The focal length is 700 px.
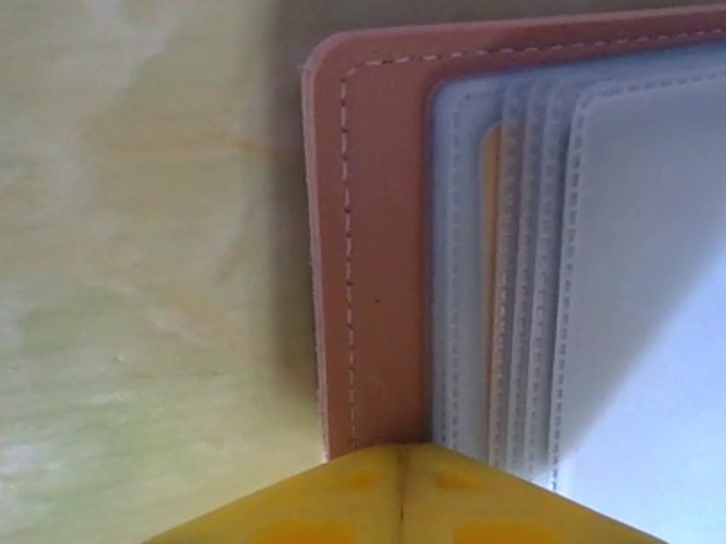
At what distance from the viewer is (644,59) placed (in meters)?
0.08

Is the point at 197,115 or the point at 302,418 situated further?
the point at 302,418

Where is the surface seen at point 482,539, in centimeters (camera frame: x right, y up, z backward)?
(1.2, -2.7, -7.1)

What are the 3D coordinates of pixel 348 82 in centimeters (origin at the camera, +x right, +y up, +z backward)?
(-0.1, 1.9, -6.9)

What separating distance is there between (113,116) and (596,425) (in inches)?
2.77

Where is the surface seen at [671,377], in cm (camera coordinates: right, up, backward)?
(4.2, -1.4, -9.5)

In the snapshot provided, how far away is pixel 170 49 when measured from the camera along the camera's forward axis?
6.6 cm

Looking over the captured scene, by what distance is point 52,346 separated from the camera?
0.07 metres

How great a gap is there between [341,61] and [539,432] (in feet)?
0.17

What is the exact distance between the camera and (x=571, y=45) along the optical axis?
0.254ft

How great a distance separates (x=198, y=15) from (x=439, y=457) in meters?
0.06

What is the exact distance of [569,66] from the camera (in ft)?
0.24

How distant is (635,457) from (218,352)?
0.06 m

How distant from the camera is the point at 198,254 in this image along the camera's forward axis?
0.08 metres

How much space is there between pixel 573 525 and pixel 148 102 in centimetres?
5.9

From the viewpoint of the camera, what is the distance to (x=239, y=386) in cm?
8.5

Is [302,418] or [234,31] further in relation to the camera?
[302,418]

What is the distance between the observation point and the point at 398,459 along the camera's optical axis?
86 millimetres

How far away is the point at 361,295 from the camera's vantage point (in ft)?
0.26

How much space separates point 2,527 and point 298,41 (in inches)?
2.45
